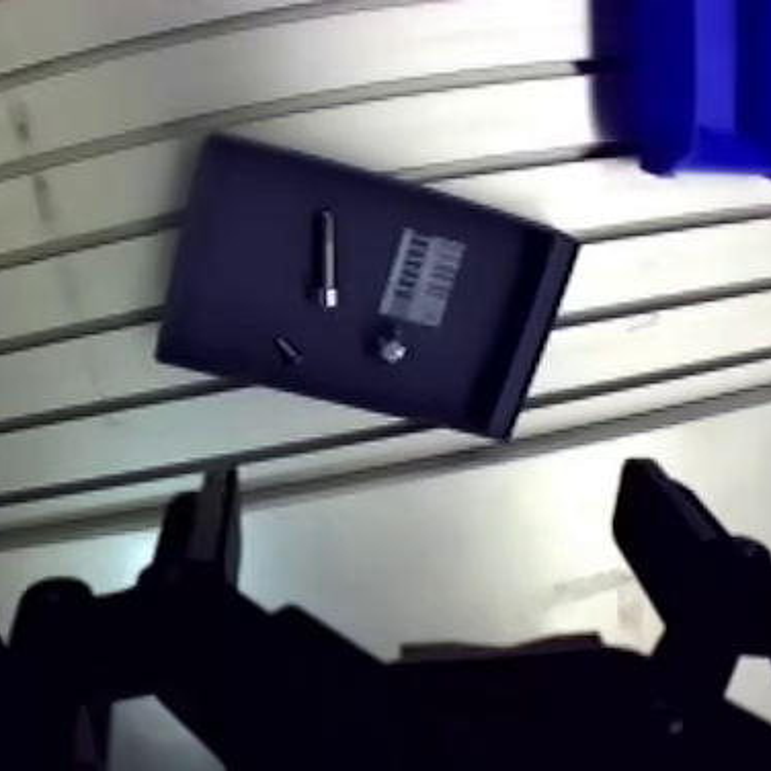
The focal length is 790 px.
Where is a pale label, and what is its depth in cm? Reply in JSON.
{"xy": [427, 273], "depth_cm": 43.3}
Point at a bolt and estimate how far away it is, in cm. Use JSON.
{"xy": [327, 261], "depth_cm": 41.9}
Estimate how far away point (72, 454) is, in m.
0.47
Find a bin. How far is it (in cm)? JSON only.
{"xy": [722, 154], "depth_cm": 38.7}
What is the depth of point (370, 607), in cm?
51.9
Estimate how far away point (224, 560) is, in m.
0.13
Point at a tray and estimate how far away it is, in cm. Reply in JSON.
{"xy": [228, 249], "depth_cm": 42.5}
